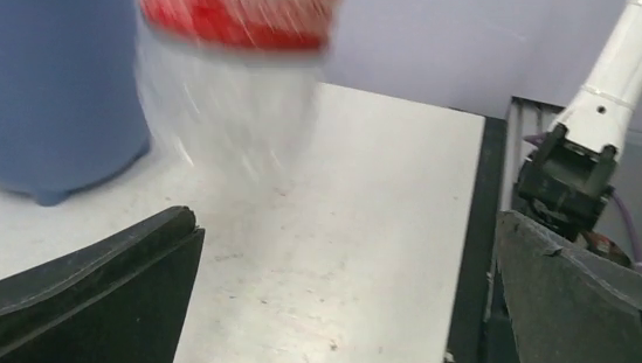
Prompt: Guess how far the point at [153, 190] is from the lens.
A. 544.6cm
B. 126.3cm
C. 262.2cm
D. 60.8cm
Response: D

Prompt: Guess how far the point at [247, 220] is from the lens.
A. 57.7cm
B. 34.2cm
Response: A

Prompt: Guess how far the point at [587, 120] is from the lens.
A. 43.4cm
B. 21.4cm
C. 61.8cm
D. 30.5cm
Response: A

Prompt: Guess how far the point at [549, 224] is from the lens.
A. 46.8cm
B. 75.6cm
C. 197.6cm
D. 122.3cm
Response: A

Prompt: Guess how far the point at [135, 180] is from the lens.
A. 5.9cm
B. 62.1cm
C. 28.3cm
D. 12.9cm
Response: B

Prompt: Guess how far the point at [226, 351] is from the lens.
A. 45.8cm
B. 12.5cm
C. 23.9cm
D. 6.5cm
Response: A

